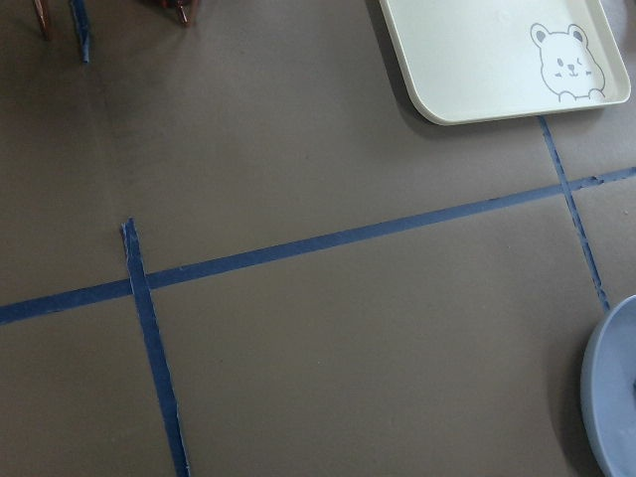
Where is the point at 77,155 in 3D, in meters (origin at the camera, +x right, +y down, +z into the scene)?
(-0.148, -0.052, 0.283)

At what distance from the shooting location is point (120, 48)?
1.007ft

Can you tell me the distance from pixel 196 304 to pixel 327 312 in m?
0.09

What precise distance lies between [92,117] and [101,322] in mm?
128

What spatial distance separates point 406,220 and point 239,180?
0.448 feet

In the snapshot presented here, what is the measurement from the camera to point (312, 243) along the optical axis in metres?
0.33

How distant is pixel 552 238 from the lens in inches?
16.98

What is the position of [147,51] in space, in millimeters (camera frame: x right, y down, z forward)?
(-116, -129, 314)

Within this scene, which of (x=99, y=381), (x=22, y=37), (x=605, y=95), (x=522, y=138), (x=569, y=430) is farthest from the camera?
(x=605, y=95)

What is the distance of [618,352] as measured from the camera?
1.402 ft

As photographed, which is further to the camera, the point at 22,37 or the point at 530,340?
the point at 530,340

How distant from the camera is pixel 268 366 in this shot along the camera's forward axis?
11.86 inches

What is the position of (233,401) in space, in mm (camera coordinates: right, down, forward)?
(-53, 100, 288)

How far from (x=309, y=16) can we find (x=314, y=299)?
0.23 m

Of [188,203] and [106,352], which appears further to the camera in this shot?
[188,203]

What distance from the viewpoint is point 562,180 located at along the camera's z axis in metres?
0.46

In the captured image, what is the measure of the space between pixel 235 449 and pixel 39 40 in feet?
0.93

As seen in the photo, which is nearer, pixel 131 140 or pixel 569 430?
pixel 131 140

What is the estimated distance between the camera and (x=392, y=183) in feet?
1.22

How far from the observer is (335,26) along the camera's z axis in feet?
1.25

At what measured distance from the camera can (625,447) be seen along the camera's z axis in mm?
405

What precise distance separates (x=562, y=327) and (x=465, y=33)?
28.7 centimetres

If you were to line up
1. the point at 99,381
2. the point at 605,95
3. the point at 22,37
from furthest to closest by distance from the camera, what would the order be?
the point at 605,95 > the point at 22,37 > the point at 99,381
